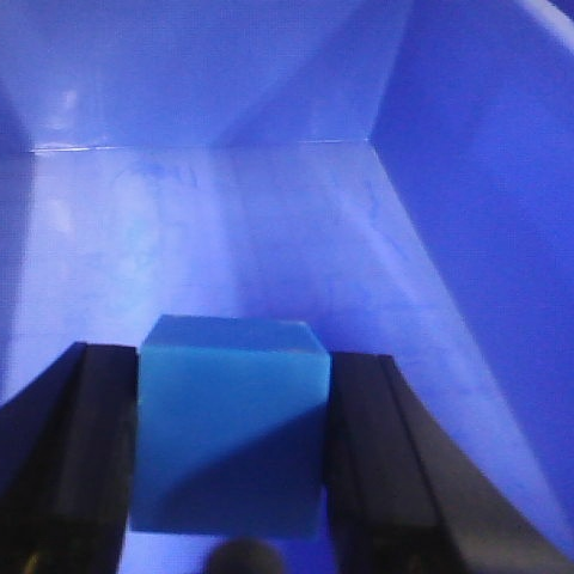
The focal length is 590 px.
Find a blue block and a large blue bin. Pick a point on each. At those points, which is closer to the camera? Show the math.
Blue block: pixel (233, 389), depth ~ 9.8 cm
Large blue bin: pixel (379, 172), depth ~ 46.8 cm
Depths: 9.8 < 46.8
Closer to the camera: blue block
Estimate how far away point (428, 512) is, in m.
0.068
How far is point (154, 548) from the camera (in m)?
0.269
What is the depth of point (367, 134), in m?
0.490
